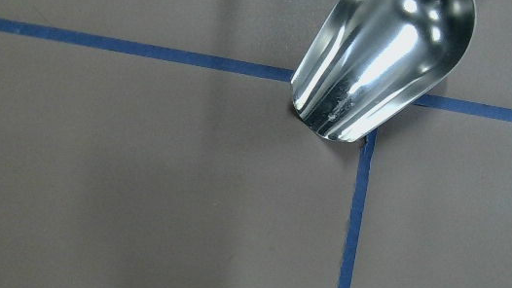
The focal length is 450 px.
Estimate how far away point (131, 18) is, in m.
0.360
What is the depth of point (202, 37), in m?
0.361
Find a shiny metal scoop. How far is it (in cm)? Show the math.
Pixel: (397, 31)
Edges: (337, 2), (448, 72)
Apparent span = √((448 - 337)² + (72 - 2)²) = 131 px
True span ≈ 9.7 cm
Distance from the camera = focal length × true span / apparent span = 450 × 9.7 / 131 = 33.3 cm
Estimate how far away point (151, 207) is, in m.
0.361
